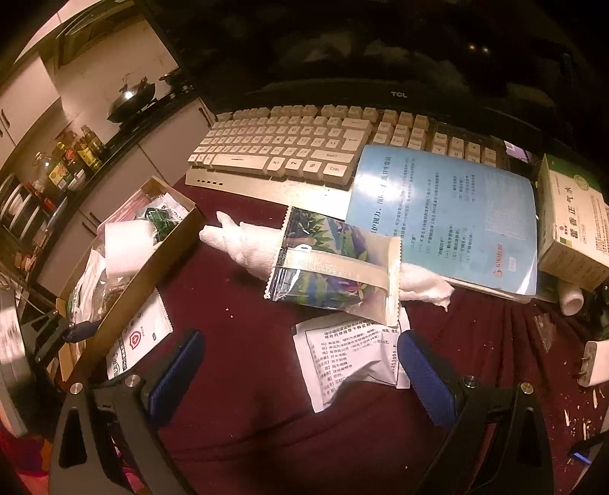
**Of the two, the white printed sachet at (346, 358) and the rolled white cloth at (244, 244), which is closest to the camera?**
The white printed sachet, it seems.

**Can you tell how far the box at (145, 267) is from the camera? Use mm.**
It's roughly 207 mm from the lens.

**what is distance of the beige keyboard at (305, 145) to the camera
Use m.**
I'd say 0.247 m.

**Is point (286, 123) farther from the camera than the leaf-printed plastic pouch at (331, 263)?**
yes

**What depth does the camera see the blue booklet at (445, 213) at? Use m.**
Somewhere near 0.159 m.

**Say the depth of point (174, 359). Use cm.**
About 7.9 cm from the camera.

